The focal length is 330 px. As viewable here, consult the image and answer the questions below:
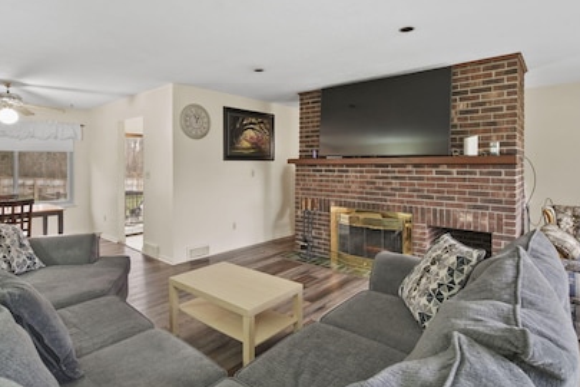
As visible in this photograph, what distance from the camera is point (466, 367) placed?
62 centimetres

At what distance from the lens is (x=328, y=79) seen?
3655mm

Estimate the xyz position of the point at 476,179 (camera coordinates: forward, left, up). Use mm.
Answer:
(3112, -1737, 144)

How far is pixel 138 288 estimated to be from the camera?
3260 millimetres

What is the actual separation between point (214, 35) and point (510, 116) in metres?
2.65

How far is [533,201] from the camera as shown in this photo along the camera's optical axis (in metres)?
4.09

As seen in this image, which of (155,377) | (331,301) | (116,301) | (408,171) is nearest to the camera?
(155,377)

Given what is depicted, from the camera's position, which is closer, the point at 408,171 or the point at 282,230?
the point at 408,171

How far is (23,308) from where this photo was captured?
117cm

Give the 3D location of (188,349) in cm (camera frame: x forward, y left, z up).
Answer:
(151, 45, -68)

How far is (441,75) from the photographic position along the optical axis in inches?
125

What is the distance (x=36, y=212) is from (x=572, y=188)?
6114mm

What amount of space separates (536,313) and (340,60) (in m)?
2.62

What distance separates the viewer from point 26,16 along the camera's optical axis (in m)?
2.09

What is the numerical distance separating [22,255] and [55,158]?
12.9 feet

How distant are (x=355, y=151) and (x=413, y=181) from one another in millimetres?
713

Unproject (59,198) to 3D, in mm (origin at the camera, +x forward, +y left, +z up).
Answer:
(5548, 3884, -57)

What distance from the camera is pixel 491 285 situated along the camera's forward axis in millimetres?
1107

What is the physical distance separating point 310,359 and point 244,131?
3748mm

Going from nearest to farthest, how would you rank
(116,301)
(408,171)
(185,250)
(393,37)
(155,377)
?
(155,377), (116,301), (393,37), (408,171), (185,250)

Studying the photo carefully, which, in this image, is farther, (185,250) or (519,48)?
(185,250)

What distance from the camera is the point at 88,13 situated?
2.06m

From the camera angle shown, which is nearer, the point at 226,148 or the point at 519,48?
the point at 519,48
